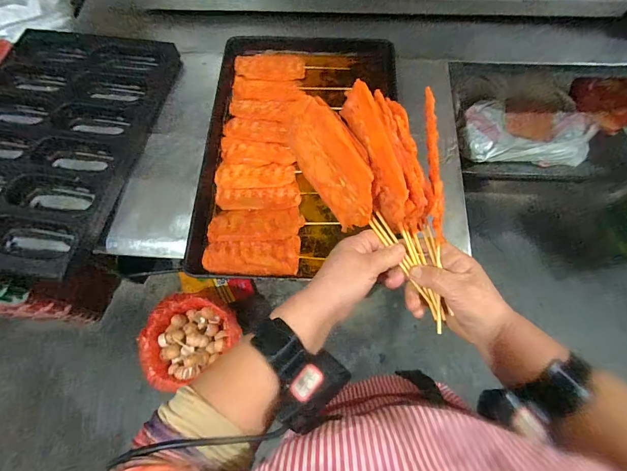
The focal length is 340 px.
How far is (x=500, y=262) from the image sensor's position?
1.553 m

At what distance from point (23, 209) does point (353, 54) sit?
2.648 ft

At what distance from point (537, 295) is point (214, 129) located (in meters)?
1.515

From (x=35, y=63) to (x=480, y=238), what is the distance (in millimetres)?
1716

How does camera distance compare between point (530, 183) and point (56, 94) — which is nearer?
point (56, 94)

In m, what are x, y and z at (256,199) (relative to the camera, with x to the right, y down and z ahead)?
(-0.116, -0.074, 0.690)

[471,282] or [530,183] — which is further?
[530,183]

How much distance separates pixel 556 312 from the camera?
1470 mm

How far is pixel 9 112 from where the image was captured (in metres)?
0.792

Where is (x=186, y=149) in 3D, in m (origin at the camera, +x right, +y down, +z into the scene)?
(-0.290, -0.196, 0.771)

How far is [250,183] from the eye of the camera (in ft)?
2.314

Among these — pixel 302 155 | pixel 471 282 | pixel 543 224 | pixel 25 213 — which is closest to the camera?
pixel 471 282

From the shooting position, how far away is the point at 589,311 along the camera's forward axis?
146.1 cm

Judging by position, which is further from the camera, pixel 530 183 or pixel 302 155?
pixel 530 183

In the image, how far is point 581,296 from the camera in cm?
146.7

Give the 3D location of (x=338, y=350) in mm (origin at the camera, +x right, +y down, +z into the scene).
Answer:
(96, 445, 1313)

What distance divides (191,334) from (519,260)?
1.407 metres

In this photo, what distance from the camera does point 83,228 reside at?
67.8 cm

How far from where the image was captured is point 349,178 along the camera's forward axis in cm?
39.6

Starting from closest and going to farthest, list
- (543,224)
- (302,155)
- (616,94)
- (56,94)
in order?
(302,155), (56,94), (616,94), (543,224)

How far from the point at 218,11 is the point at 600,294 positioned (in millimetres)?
1852

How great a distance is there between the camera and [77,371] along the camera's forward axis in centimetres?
132.1

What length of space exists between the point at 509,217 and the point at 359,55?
109.9 centimetres
